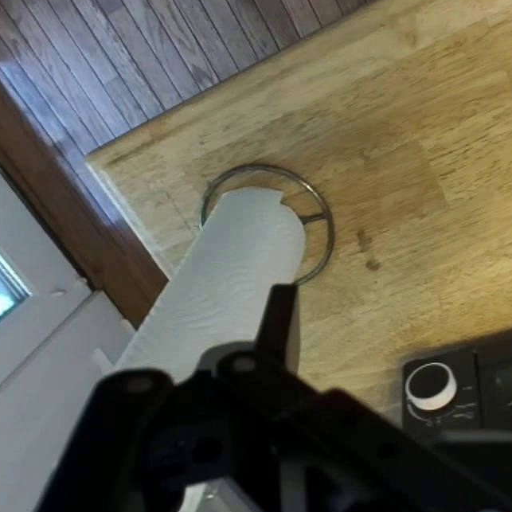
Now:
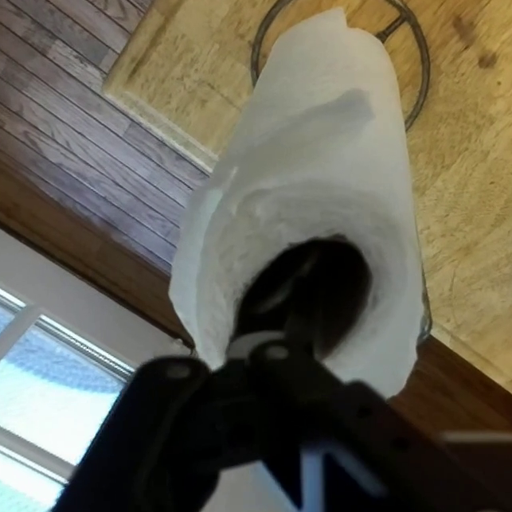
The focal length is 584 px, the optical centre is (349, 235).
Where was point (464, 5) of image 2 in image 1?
[369, 226]
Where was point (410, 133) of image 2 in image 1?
[303, 286]
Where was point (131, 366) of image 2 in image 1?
[31, 291]
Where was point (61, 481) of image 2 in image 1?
out of view
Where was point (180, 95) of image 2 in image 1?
[142, 191]
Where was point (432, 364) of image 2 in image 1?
hidden
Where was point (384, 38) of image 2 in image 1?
[305, 222]
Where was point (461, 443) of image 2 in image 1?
on the gripper
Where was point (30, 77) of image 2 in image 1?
out of view
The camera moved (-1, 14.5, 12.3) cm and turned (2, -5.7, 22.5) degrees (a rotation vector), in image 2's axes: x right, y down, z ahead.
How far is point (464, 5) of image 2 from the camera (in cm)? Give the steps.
Match in image 1: (369, 226)
Lens distortion: small
Without the rotation = (369, 226) rotated by (-2, 5.7, -22.5) degrees = (425, 228)
Shift in y = 228 - 5 = 223 px
Pixels from centre = 228 - 235 = -7 px
Depth = (focal length * move down - pixels from centre * move ahead) / shift = (584 * 14.5 - (-7) * 12.3) / 223 = (8468 - (-86.1)) / 223 = 8554.1 / 223 = 38.4 cm
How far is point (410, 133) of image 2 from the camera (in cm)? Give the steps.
Match in image 1: (303, 286)
Lens distortion: small
Without the rotation = (303, 286) rotated by (-2, 5.7, -22.5) degrees = (387, 309)
Shift in y = 309 - 133 = 176 px
Pixels from centre = 309 - 235 = 74 px
Depth = (focal length * move down - pixels from centre * move ahead) / shift = (584 * 14.5 - 74 * 12.3) / 176 = (8468 - 910.2) / 176 = 7557.8 / 176 = 42.9 cm
